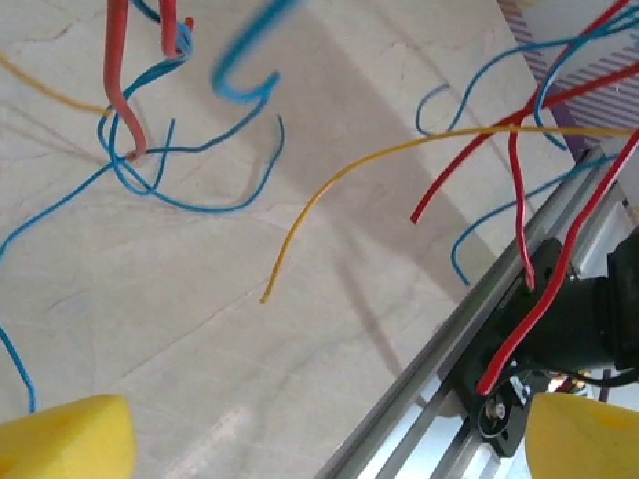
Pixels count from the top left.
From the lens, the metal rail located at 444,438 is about 12.9 inches away.
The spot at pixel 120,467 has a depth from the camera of 3.6 inches.
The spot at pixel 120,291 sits 8.8 inches from the camera.
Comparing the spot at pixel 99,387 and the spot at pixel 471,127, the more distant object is the spot at pixel 471,127.
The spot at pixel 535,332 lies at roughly 14.5 inches from the camera.
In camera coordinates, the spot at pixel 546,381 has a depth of 15.4 inches.
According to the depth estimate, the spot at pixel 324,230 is 12.1 inches from the camera.
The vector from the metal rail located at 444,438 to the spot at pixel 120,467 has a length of 10.7 inches.
